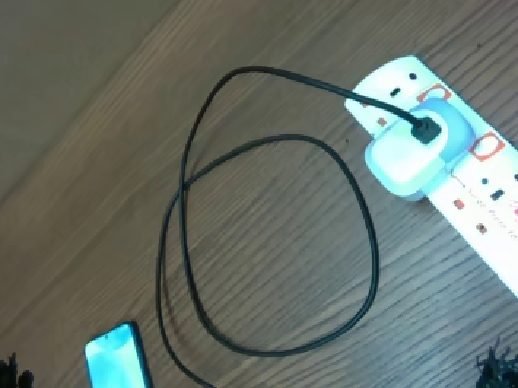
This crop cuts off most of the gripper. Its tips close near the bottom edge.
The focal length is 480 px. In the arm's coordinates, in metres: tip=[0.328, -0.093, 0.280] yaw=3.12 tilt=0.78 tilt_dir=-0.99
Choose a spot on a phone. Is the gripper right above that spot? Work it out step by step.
Phone: at (114, 355)
Where the gripper would land: (445, 324)
Offset right in the image ≈ -0.322 m
Offset up in the image ≈ -0.041 m
Image right, in the arm's axes = (cos(yaw), sin(yaw)) = (cos(3.12), sin(3.12)) = (-1.000, 0.022)
Image up, in the arm's axes = (-sin(yaw), cos(yaw)) = (-0.022, -1.000)
Move = offset right × image right + offset up × image up = -0.322 × (-1.000, 0.022) + (-0.041) × (-0.022, -1.000) = (0.323, 0.034) m
New position = tip + move = (0.328, -0.093) + (0.323, 0.034) = (0.651, -0.059) m
Distance to move = √(0.323² + 0.034²) = 0.325 m
Lined up (within 0.02 m)? 0.325 ≥ 0.02, so no
